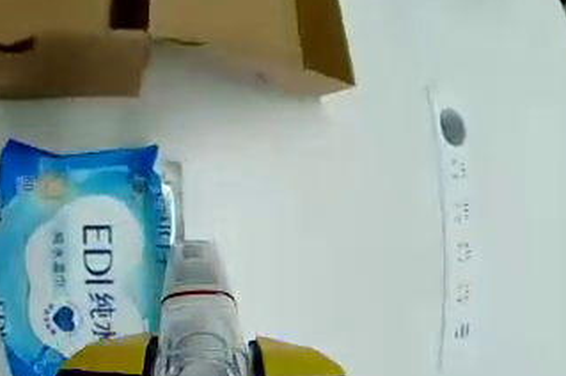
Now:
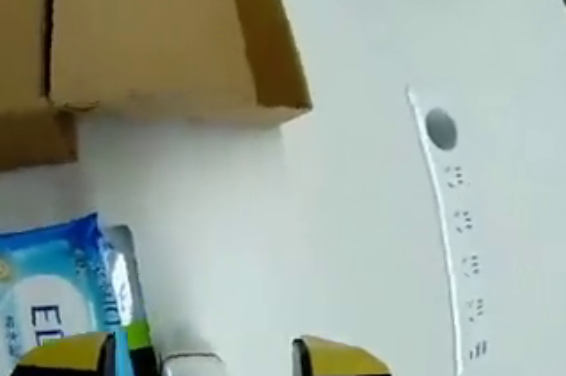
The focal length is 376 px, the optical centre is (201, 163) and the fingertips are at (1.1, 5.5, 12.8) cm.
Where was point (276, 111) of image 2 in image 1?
[325, 81]
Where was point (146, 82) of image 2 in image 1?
[214, 33]
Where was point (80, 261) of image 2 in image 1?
[139, 186]
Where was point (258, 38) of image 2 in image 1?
[309, 13]
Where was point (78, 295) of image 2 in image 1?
[133, 217]
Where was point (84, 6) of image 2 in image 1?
out of view
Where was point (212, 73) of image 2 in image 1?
[268, 35]
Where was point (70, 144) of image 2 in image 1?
[138, 78]
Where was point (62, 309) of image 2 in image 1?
[115, 229]
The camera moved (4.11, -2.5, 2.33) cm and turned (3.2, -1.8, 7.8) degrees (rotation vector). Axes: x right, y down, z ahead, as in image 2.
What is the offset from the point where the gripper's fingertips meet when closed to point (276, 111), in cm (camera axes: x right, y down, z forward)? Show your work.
Match in image 1: (325, 81)
Lens distortion: too large to triangulate
Depth ≈ 22.0 cm
Right of the camera = (x - centre x) · depth / focal length = (276 - 201) · 22.0 / 376 = 4.4 cm
Down from the camera = (y - centre y) · depth / focal length = (111 - 163) · 22.0 / 376 = -3.0 cm
From the fingertips = (right, down, depth) - fingertips = (4.4, -3.0, 22.0) - (1.1, 5.5, 12.8) = (3.3, -8.5, 9.2) cm
If I closed now, would that point be between the fingertips? no
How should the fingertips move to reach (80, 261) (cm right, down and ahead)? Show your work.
Match in image 1: (139, 186)
Lens distortion: too large to triangulate
Depth ≈ 20.0 cm
Right of the camera ≈ -6.8 cm
Down from the camera ≈ 5.6 cm
From the fingertips = (right, down, depth) - fingertips = (-6.8, 5.6, 20.0) - (1.1, 5.5, 12.8) = (-7.9, 0.1, 7.2) cm
If I closed now, would that point be between the fingertips? no
